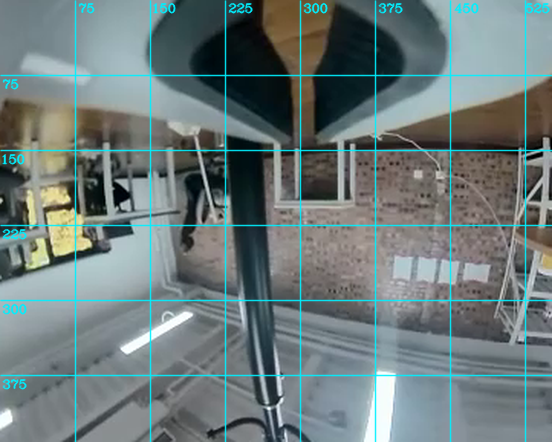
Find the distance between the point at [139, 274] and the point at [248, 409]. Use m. About 2.93 m.
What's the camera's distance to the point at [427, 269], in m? The point at [427, 269] sits about 2.06 m away.
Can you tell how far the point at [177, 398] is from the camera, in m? Roughly 1.88 m.
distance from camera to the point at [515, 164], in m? Roughly 1.48 m from the viewpoint.
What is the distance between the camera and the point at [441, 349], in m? 1.98 m, roughly.
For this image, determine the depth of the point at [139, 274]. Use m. Roughly 3.79 m.
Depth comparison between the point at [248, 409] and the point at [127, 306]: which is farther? Probably the point at [127, 306].
